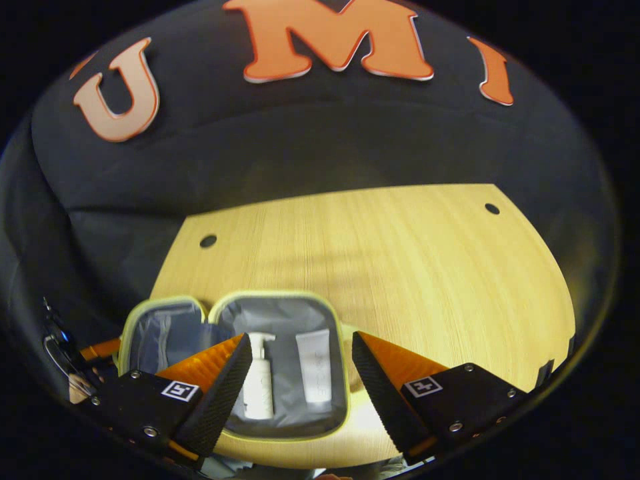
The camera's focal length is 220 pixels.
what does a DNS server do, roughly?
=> Turns domain names into IP addresses.
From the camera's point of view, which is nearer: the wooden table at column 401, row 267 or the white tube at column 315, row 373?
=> the white tube
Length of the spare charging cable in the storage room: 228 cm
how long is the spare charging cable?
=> 228 cm
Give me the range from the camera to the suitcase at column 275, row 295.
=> roughly 340 mm
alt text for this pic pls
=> A gripper reaches over an open case holding a white pump bottle and a white tube on a wooden table.
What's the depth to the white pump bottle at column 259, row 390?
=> roughly 231 mm
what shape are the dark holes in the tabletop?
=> They're round.
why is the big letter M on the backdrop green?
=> It's not green, it's orange.
